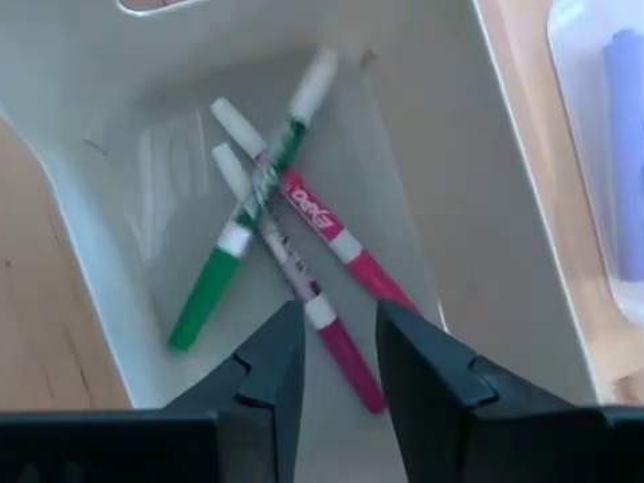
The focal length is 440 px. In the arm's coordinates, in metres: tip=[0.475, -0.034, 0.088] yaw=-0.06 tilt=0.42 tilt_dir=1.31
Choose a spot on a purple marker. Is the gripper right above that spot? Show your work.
Purple marker: at (627, 52)
Spot straight below the gripper: (311, 293)
Gap right in the image ≈ 0.146 m
Gap up in the image ≈ 0.112 m
Image right, in the arm's axes = (cos(yaw), sin(yaw)) = (cos(-0.06), sin(-0.06)) = (0.998, -0.060)
Image up, in the arm's axes = (-sin(yaw), cos(yaw)) = (0.060, 0.998)
Move = gap right × image right + gap up × image up = 0.146 × (0.998, -0.060) + 0.112 × (0.060, 0.998) = (0.152, 0.103) m
Goal = tip + move = (0.475, -0.034) + (0.152, 0.103) = (0.627, 0.069) m
Length of the move = √(0.152² + 0.103²) = 0.184 m
Lined up (within 0.02 m)? 0.184 ≥ 0.02, so no
